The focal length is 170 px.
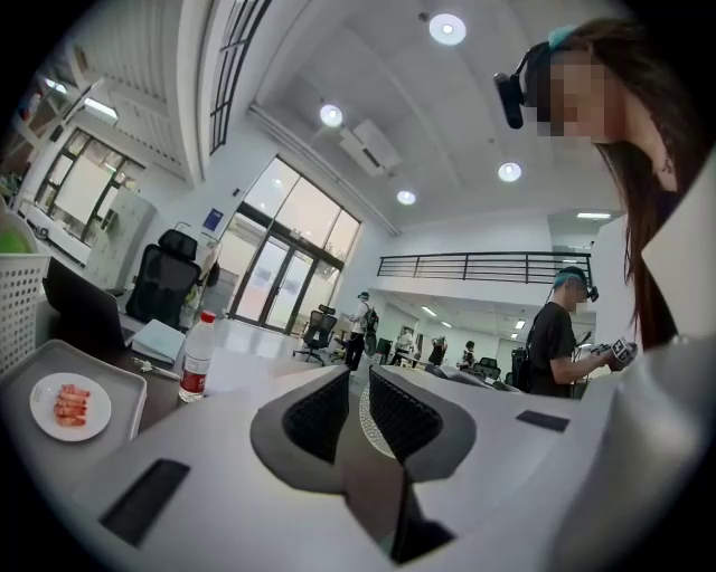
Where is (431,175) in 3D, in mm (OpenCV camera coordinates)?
(2065, -3162, 4265)

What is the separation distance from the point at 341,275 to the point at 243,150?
433.7cm

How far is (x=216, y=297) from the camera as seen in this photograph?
293.2cm

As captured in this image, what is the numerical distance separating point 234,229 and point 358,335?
371.7cm

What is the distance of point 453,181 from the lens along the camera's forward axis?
4.10 metres

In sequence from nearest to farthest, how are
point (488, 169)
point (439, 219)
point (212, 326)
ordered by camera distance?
point (212, 326)
point (488, 169)
point (439, 219)

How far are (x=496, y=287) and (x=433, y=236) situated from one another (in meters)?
2.55

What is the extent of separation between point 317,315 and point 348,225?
3.65 metres

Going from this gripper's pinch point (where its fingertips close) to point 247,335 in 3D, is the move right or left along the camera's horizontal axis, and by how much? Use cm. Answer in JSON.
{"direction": "left", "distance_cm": 224.1}

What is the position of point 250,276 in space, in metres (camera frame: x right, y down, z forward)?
(-2.634, -0.166, 3.613)

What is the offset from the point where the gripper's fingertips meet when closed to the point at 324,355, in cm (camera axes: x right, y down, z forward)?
(-84.1, 164.1, 361.7)

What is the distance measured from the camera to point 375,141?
3431mm

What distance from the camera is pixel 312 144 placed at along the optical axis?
3743mm

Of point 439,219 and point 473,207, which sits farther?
point 439,219

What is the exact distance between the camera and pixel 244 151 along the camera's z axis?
2.94 meters

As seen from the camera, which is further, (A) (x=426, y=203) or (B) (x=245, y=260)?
(A) (x=426, y=203)

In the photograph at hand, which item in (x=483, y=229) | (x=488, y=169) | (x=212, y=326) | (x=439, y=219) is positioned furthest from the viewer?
(x=439, y=219)

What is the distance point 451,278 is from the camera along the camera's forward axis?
4.13 m

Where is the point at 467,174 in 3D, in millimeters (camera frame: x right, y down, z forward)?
(2913, -2990, 3721)

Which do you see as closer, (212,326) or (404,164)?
(212,326)

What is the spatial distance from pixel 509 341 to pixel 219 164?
35.464 feet

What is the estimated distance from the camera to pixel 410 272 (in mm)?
5152

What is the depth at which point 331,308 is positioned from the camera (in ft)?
10.06

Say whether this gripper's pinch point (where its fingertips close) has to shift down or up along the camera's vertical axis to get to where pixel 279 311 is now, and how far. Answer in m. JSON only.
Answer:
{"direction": "down", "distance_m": 0.675}

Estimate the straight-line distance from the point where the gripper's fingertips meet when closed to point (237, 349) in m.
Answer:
2.94

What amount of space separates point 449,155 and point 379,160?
1849 millimetres

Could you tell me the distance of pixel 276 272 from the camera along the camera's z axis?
4082mm
